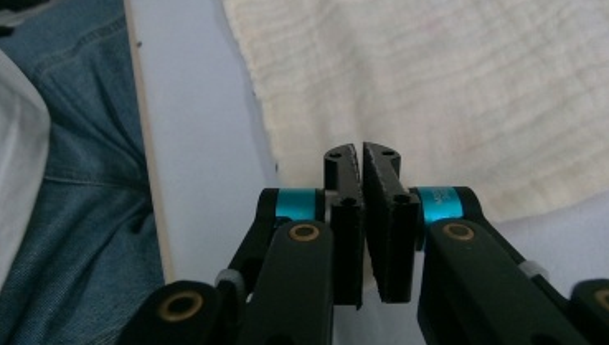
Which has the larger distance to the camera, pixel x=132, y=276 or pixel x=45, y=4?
pixel x=45, y=4
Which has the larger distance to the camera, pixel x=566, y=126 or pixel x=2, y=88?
pixel x=2, y=88
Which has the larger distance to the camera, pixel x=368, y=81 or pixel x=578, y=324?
pixel x=368, y=81
